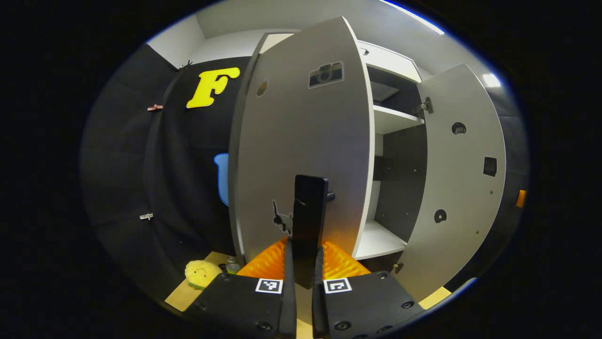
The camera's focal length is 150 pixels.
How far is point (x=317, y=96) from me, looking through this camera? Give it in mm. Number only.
150
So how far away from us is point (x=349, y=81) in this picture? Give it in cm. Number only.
12.4
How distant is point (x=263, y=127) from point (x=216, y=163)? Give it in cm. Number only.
57.1
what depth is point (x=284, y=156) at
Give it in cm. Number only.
18.6
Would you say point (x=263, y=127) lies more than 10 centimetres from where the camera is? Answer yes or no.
yes
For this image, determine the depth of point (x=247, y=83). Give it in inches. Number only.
10.6
